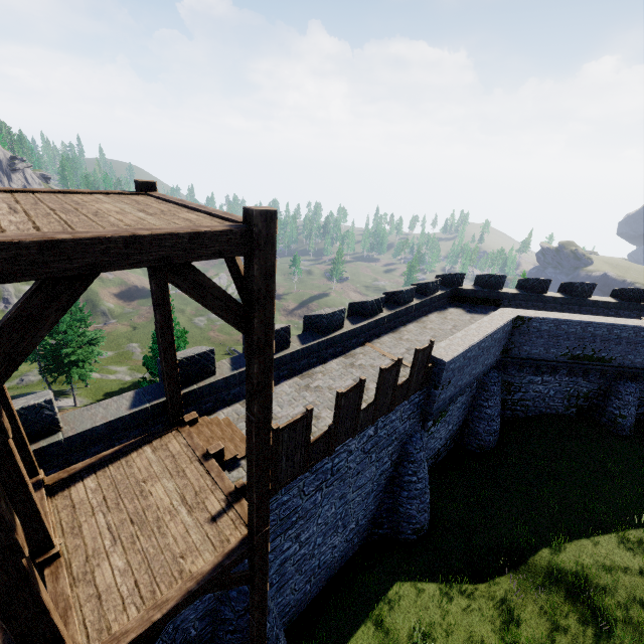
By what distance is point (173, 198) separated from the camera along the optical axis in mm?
5539

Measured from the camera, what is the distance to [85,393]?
42.0 meters

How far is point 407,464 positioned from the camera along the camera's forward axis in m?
13.8

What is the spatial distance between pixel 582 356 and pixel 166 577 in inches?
868

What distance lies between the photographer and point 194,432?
8.57 meters

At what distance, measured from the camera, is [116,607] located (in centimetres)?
510

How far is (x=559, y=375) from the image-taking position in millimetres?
19688

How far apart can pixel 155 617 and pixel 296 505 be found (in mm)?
4621

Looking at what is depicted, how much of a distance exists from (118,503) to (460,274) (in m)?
20.6

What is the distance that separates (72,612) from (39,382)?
179 feet

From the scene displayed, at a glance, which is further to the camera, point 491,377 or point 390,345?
point 491,377

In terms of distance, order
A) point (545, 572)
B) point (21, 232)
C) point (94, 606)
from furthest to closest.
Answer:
1. point (545, 572)
2. point (94, 606)
3. point (21, 232)

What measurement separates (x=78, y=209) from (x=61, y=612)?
19.7ft

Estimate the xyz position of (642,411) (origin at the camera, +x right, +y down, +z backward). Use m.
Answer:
(20.59, 5.72, -20.69)

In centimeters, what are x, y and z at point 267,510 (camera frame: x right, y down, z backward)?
(-101, 348, -595)

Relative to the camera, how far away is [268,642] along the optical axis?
29.3 feet

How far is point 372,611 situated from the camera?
1215 cm

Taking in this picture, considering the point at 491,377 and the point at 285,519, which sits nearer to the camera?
the point at 285,519

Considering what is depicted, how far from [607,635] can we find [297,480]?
12434 mm

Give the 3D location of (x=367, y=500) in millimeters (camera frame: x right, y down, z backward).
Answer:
(1877, 7324, -13203)

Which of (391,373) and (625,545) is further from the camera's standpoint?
(625,545)

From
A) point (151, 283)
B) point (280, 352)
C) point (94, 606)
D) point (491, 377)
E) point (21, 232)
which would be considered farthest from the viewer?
point (491, 377)

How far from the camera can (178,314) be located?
79375 millimetres
